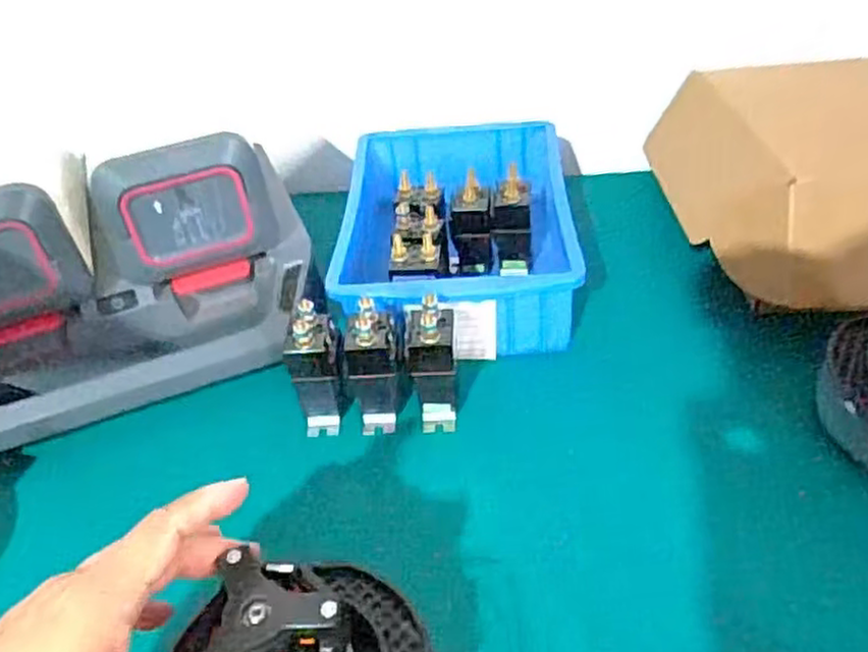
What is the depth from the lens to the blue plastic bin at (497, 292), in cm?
60.9
